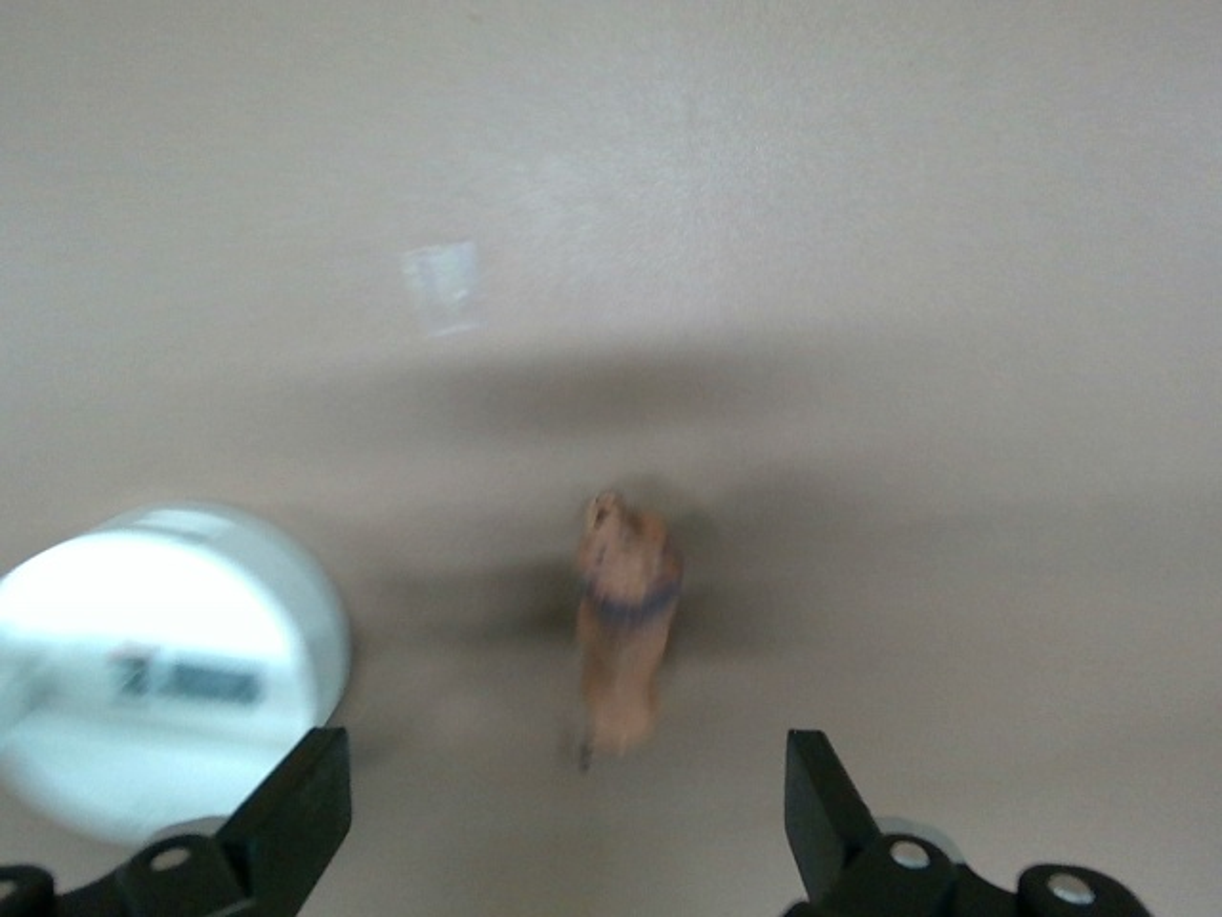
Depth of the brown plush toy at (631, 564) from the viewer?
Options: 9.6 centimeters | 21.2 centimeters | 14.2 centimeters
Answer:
21.2 centimeters
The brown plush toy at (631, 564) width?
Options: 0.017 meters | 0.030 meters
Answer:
0.030 meters
